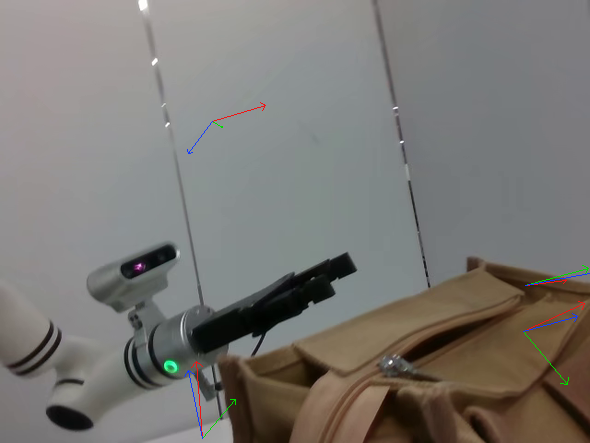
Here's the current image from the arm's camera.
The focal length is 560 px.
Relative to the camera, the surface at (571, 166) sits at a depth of 71 centimetres.
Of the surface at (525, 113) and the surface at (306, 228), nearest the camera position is the surface at (525, 113).
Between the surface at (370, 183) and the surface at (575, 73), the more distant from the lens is the surface at (370, 183).
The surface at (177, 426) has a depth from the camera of 84 centimetres.
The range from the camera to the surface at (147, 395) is 83 centimetres.
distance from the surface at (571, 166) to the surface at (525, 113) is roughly 10 centimetres
